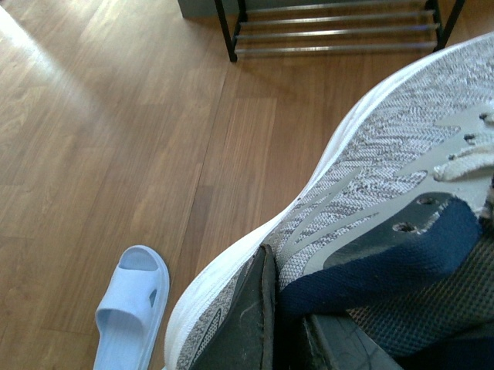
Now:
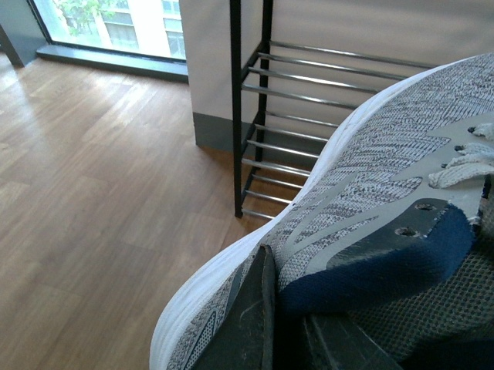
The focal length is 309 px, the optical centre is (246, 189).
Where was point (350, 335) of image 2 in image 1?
on the gripper
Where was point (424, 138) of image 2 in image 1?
moved
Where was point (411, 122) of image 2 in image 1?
moved
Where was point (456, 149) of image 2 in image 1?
moved
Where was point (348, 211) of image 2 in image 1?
moved
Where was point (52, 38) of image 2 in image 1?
out of view
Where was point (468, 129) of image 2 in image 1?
moved
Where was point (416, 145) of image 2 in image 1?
moved
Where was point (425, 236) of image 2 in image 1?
on the gripper
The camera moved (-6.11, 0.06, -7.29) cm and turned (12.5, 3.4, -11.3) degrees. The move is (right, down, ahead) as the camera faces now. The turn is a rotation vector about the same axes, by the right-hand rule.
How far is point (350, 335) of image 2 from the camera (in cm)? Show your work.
Same point in image 1: it moves with the camera, so can't triangulate
Depth by eye ≈ 6.2 cm
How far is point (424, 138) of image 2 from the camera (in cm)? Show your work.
Same point in image 1: it moved, so can't triangulate
Depth by eye ≈ 11.1 cm
